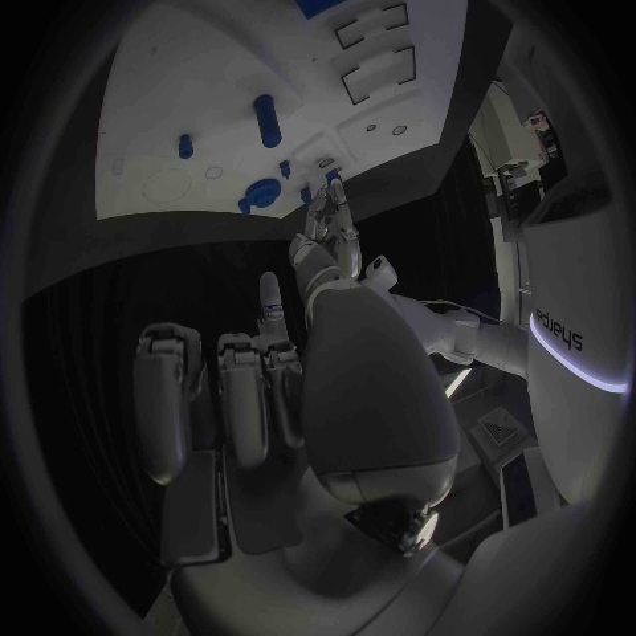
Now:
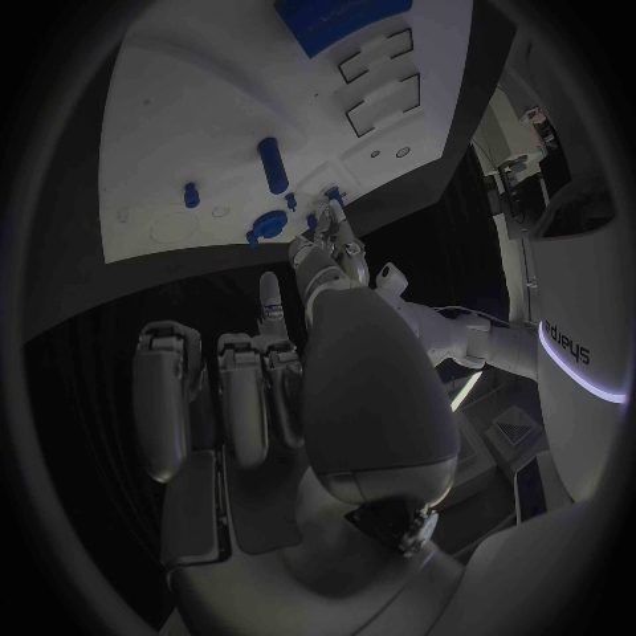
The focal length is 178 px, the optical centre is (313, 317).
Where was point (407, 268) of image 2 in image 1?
[400, 262]
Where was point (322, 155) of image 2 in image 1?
[318, 123]
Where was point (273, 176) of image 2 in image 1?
[267, 130]
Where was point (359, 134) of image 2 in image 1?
[355, 102]
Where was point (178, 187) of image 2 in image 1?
[173, 138]
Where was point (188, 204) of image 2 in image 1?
[182, 155]
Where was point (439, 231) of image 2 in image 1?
[434, 226]
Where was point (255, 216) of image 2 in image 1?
[248, 183]
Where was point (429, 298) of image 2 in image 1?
[421, 292]
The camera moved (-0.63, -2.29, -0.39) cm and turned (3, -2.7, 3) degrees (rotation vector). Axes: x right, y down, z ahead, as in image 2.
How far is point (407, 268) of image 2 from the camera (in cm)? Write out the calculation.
Same point in image 1: (400, 262)
Lens distortion: too large to triangulate
Depth ≈ 125.6 cm
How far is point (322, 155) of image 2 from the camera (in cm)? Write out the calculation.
Same point in image 1: (318, 123)
Lens distortion: too large to triangulate
Depth ≈ 17.7 cm
